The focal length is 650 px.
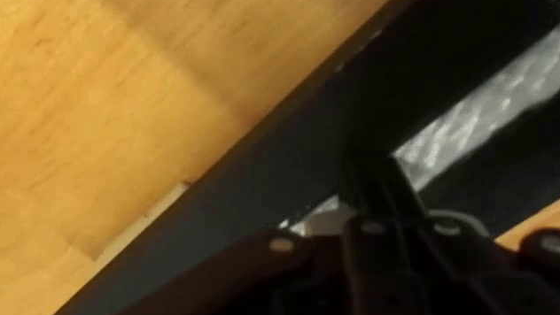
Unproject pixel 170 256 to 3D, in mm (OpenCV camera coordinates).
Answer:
(-34, 31, 203)

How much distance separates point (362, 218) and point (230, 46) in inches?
4.19

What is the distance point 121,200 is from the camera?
0.27m

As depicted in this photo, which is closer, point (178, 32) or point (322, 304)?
point (322, 304)

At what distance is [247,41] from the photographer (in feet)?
0.71

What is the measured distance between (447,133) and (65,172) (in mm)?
159

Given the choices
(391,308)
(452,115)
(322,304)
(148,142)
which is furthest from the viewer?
(148,142)

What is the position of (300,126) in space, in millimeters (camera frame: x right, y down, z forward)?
(5, -8, 171)

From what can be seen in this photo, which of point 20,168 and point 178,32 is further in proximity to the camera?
point 20,168

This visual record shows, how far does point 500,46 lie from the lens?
0.15 meters

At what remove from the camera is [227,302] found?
4.07 inches

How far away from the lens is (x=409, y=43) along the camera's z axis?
15.4cm

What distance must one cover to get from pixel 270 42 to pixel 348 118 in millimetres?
60

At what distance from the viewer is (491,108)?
6.33 inches

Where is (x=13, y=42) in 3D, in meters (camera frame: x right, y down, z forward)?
(-0.095, -0.041, 0.227)

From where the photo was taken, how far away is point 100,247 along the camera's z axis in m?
0.28

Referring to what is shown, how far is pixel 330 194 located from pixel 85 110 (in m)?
0.11

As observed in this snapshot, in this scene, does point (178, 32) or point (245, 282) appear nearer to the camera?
point (245, 282)

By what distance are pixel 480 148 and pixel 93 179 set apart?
0.16 m

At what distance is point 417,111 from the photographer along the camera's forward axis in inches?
6.44

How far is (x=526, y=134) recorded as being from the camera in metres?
0.16

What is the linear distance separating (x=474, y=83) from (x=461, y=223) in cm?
4.2

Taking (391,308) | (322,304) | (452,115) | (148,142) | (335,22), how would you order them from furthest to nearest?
1. (148,142)
2. (335,22)
3. (452,115)
4. (322,304)
5. (391,308)
